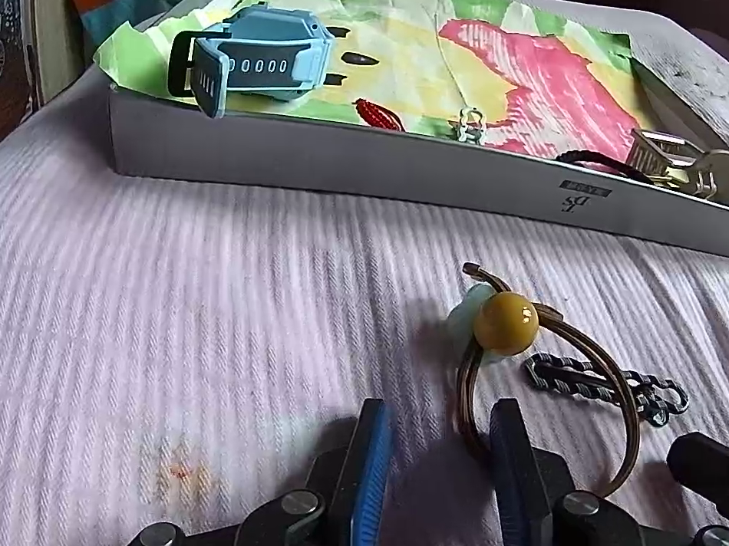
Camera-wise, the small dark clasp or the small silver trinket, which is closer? small dark clasp
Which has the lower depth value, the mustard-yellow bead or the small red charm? mustard-yellow bead
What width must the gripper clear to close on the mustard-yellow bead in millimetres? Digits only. 18
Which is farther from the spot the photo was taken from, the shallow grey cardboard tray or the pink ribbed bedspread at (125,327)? shallow grey cardboard tray
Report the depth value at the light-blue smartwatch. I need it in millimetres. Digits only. 150
